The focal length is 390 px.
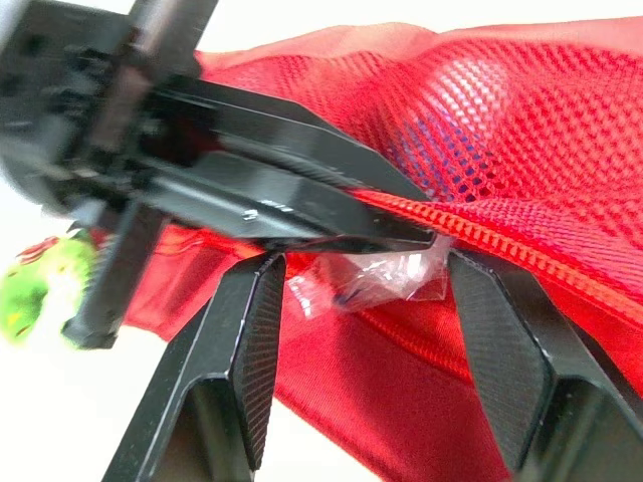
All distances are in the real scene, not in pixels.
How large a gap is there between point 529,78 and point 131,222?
121 millimetres

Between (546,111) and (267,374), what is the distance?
0.10 m

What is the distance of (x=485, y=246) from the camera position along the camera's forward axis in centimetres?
7.5

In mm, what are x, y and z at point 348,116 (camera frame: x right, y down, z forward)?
(8, -42, 132)

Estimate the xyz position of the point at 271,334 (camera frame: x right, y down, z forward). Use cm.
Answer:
(-1.1, 1.9, 8.1)

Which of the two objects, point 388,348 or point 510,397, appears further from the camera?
point 388,348

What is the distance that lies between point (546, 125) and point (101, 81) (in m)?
0.11

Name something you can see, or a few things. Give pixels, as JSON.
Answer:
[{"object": "clear plastic packet", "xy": [372, 284]}, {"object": "mesh", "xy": [442, 141]}]

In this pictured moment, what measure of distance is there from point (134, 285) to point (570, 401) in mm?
110

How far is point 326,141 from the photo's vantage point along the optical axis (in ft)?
0.27

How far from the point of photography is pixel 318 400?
5.11 inches

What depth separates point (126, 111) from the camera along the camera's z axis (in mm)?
88

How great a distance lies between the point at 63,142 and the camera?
3.16 inches

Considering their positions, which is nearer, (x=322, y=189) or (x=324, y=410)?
(x=322, y=189)

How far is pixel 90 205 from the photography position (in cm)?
9.8

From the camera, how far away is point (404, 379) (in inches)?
4.87

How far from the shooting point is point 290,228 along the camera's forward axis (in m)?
0.08
